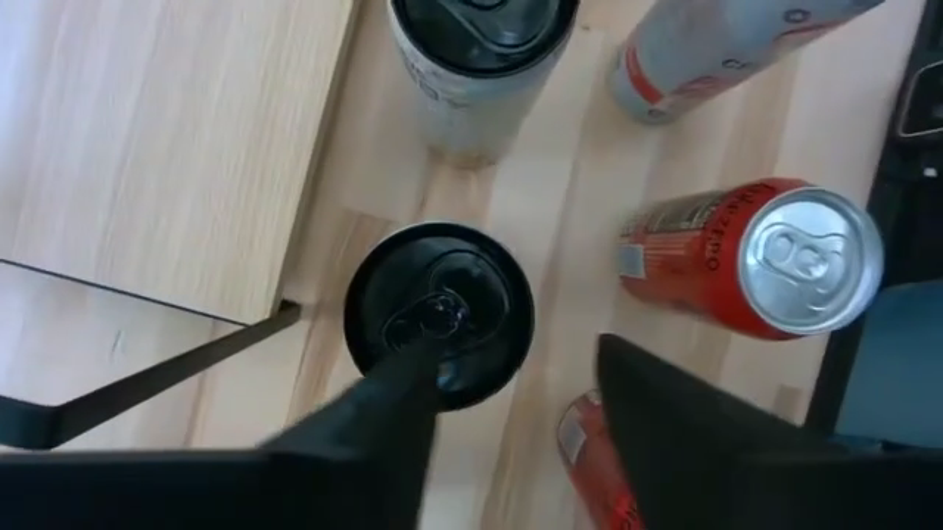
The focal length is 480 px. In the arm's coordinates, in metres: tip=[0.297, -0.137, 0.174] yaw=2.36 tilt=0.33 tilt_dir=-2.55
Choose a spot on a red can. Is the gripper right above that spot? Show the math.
Red can: at (585, 440)
Going straight down, the gripper lands at: (473, 294)
Gap right in the image ~ 0.054 m
Gap up in the image ~ -0.073 m
Image right, in the arm's axes = (cos(yaw), sin(yaw)) = (cos(2.36), sin(2.36)) = (-0.710, 0.704)
Image up, in the arm's axes = (-sin(yaw), cos(yaw)) = (-0.704, -0.710)
Move = gap right * image right + gap up * image up = 0.054 * (-0.710, 0.704) + (-0.073) * (-0.704, -0.710) = (0.013, 0.090) m
Target = tip + move = (0.297, -0.137) + (0.013, 0.090) = (0.310, -0.047) m
Distance to move = sqrt(0.013**2 + 0.090**2) = 0.091 m
Lined up (within 0.02 m)? 0.091 >= 0.02, so no
